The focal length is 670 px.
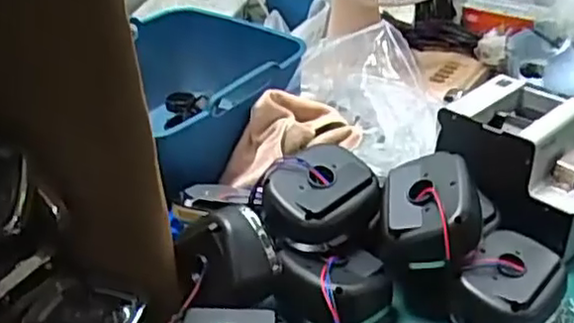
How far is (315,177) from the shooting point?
2.226ft

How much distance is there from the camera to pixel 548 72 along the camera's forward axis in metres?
1.035

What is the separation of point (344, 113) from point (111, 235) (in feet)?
1.098

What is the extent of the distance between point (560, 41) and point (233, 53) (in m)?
0.556

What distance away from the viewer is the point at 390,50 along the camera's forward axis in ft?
2.683

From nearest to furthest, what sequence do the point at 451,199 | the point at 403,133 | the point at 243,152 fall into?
the point at 451,199, the point at 403,133, the point at 243,152

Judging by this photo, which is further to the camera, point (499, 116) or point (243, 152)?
point (243, 152)

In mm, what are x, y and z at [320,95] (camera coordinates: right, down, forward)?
(51, -100, 1025)

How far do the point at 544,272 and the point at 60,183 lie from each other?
0.480 metres

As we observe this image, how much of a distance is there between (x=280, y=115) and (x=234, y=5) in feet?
1.785

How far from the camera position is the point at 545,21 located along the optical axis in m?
1.114

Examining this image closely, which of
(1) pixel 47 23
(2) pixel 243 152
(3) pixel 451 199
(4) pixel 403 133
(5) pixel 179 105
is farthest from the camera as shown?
(5) pixel 179 105

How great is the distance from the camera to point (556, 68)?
3.360 feet

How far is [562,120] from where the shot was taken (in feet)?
2.360

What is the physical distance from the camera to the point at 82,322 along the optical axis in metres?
0.653

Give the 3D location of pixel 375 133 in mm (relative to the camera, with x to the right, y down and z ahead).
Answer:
(118, -37, 885)

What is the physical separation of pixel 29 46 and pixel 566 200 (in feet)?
1.805

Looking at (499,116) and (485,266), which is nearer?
(485,266)

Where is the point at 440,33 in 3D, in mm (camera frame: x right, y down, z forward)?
(259, -215, 1127)

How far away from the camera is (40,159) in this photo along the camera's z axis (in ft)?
2.179

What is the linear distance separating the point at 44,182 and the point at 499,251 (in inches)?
17.96

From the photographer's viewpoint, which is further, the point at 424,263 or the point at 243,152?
the point at 243,152

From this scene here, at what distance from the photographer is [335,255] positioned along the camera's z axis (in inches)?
25.97
